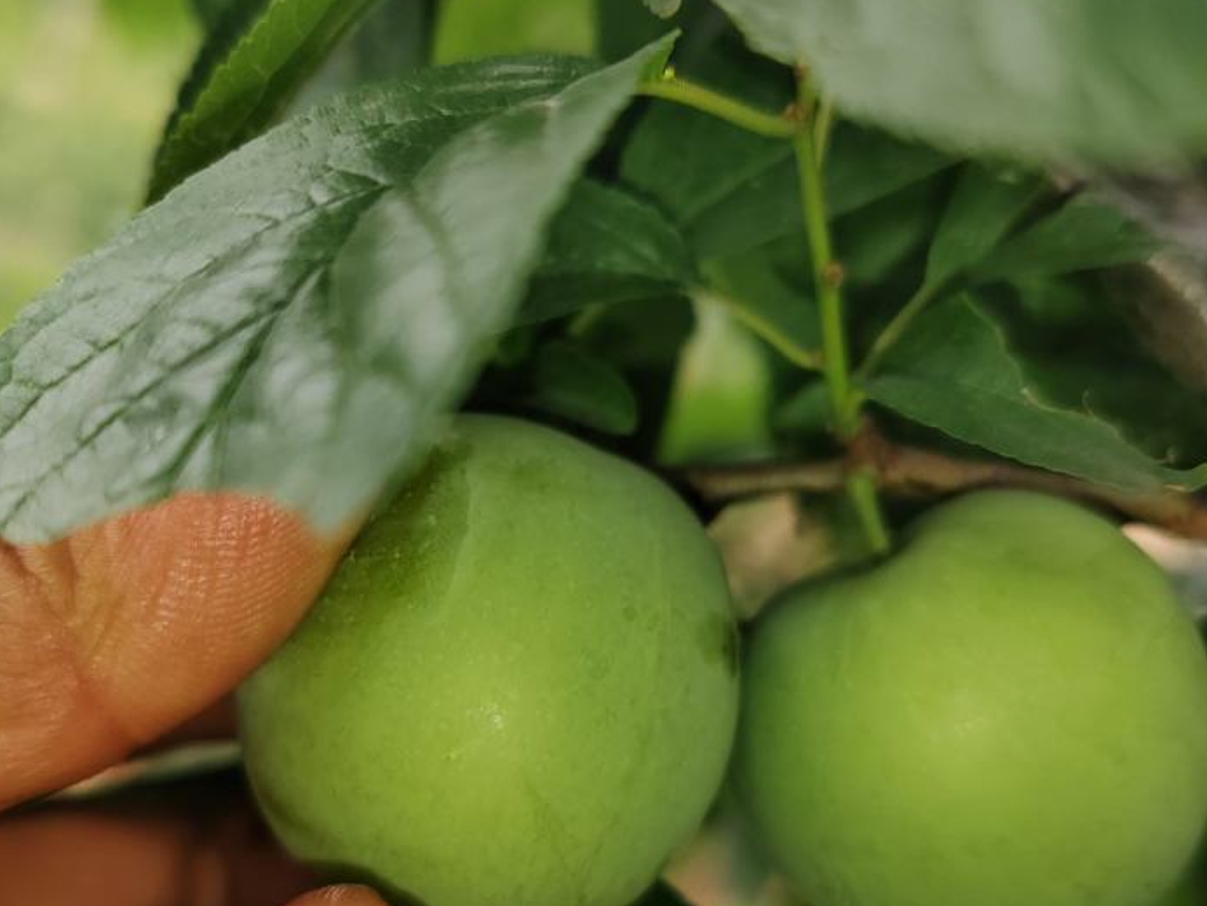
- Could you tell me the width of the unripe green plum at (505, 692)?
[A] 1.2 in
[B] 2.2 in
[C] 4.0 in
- [A] 1.2 in
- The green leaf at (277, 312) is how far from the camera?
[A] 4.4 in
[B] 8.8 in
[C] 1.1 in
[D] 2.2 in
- [A] 4.4 in
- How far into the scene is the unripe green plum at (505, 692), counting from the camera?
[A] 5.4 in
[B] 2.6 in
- [A] 5.4 in
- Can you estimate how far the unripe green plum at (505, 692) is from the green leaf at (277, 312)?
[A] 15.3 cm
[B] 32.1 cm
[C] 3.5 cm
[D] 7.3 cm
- [C] 3.5 cm
